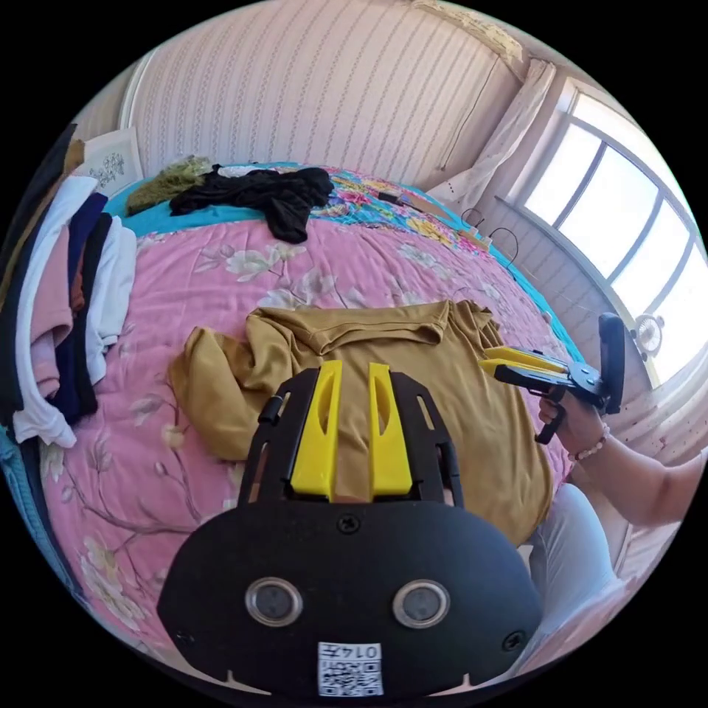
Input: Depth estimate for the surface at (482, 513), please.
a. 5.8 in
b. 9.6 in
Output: b
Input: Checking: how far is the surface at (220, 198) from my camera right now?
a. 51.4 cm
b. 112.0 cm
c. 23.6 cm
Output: a
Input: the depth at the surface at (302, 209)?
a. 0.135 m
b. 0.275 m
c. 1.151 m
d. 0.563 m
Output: d
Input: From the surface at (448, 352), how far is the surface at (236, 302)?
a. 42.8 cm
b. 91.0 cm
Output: a
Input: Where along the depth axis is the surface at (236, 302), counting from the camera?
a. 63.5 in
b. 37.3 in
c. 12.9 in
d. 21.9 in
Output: c
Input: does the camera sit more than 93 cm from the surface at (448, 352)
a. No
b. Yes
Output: a
